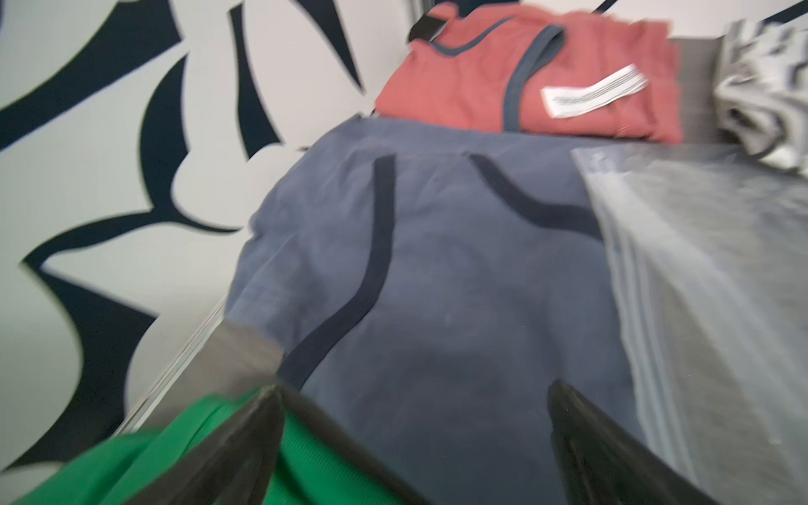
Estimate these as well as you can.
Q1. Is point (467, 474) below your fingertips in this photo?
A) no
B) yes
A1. B) yes

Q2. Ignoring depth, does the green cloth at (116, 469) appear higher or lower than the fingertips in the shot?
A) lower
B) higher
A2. A) lower

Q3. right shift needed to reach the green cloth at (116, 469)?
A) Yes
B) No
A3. B) No

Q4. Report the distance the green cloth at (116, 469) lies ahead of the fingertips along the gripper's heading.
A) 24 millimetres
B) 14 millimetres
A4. A) 24 millimetres

